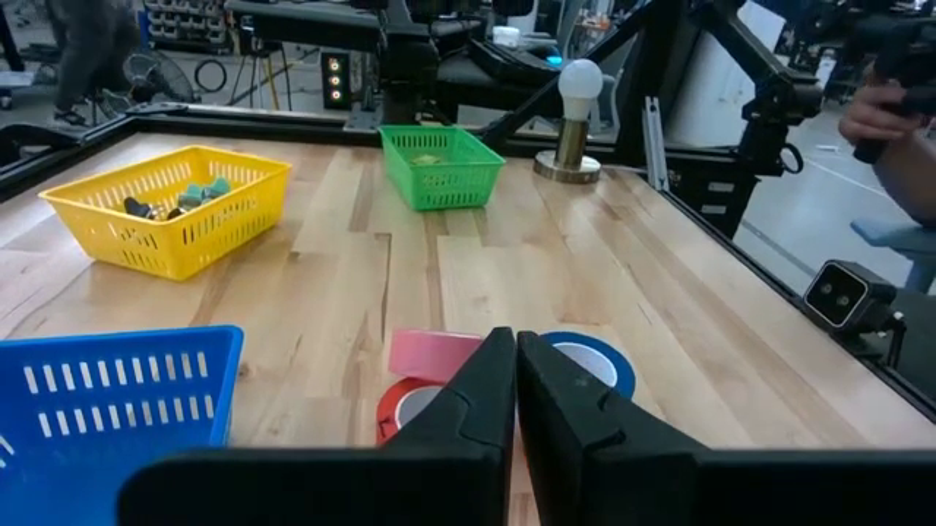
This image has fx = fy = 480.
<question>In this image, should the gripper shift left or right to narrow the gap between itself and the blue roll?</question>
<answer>right</answer>
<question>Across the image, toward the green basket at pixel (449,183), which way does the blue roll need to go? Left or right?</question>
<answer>left</answer>
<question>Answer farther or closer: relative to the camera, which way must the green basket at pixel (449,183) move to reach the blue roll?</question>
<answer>closer</answer>
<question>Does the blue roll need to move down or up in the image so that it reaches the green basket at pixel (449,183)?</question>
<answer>up</answer>
